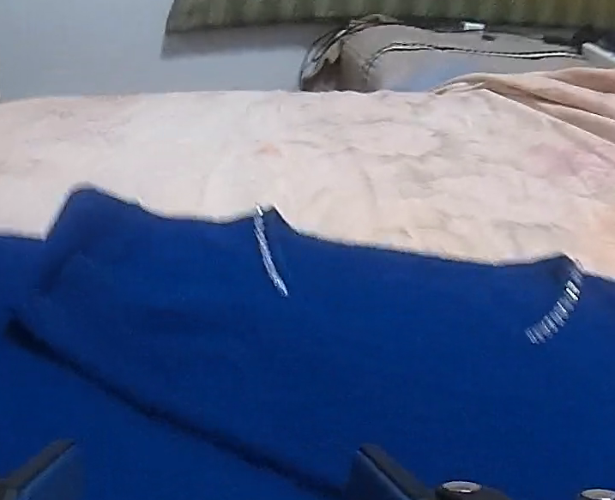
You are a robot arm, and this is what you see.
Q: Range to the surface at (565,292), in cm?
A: Close to 30.9 centimeters.
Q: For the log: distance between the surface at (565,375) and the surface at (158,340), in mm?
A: Just about 180 millimeters.
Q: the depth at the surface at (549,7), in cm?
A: Depth: 138.7 centimeters.
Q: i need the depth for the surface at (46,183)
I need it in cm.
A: 47.5 centimeters.
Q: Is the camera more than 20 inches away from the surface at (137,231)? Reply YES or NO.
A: NO
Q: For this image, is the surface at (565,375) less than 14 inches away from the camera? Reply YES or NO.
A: YES
